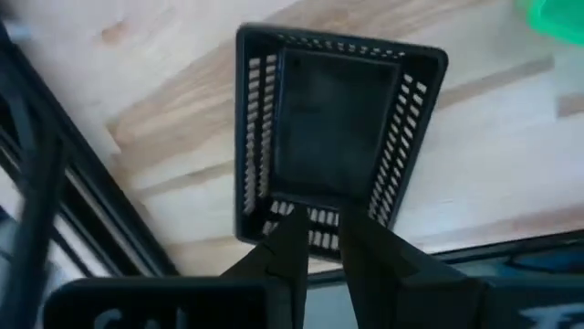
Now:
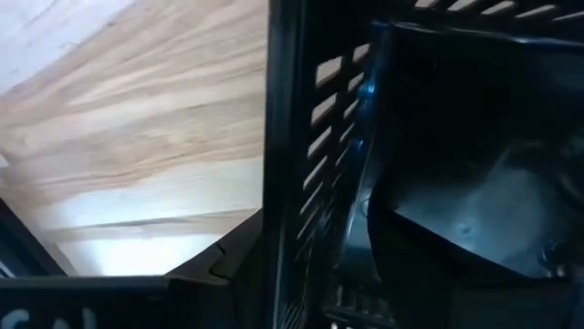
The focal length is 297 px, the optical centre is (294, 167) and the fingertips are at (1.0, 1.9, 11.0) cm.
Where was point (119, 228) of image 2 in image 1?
[184, 178]
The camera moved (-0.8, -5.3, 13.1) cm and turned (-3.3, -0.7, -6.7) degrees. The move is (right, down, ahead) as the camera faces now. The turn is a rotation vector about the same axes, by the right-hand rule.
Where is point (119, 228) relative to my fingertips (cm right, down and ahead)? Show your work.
In image 1: (184, 178)
Lens distortion: small
Corrected for the turn = (184, 178) rotated by (3.3, 0.7, 6.7) degrees = (188, 148)
Disparity in y = 148 - 228 = -80 px
Pixels from centre = 148 - 167 = -19 px
Depth = (focal length · move down - pixels from centre · move ahead) / disparity = (297 · (-5.3) - (-19) · 13.1) / (-80) = (-1574.1 - (-248.9)) / (-80) = -1325.2 / (-80) = 16.6 cm
Right of the camera = (x - centre x) · depth / focal length = (119 - 294) · 16.6 / 297 = -9.8 cm
Down from the camera = (y - centre y) · depth / focal length = (228 - 167) · 16.6 / 297 = 3.4 cm
Offset = (right, down, depth) - fingertips = (-9.8, 3.4, 16.6) - (1.0, 1.9, 11.0) = (-10.8, 1.5, 5.6) cm
Would the fingertips close on that exact spot? no
